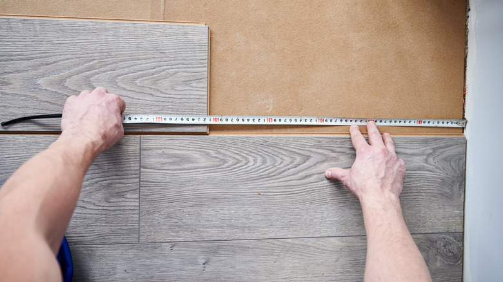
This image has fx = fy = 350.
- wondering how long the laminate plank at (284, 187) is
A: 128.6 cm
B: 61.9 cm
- B: 61.9 cm
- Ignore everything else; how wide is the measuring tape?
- 1.5 cm
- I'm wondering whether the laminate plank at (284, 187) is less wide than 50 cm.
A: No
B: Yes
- B: Yes
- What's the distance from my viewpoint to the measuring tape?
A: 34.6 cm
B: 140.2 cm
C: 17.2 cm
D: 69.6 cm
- D: 69.6 cm
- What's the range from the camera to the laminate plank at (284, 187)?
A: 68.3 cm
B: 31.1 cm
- A: 68.3 cm
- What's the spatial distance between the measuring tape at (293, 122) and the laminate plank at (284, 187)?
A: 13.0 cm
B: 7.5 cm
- A: 13.0 cm
